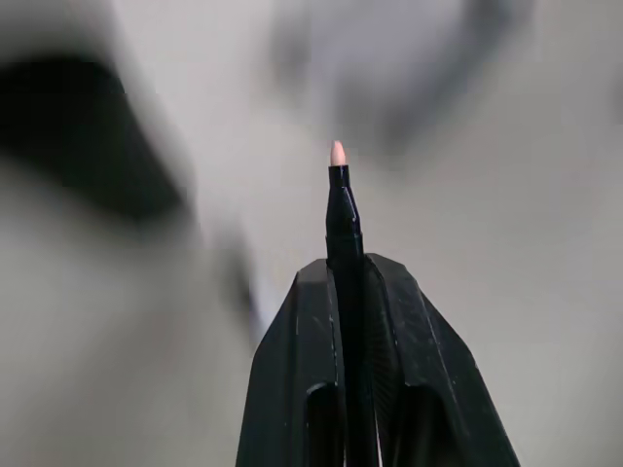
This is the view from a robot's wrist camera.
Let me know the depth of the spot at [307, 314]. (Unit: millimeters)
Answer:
The depth is 70 mm.
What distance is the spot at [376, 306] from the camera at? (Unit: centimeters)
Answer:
Approximately 7.5 cm.
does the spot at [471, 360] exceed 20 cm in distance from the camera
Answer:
No
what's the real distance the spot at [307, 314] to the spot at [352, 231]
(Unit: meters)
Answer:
They're about 0.029 m apart.
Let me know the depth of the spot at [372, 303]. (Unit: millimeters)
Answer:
Depth: 78 mm.
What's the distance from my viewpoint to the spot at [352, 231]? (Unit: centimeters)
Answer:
The depth is 9.1 cm.
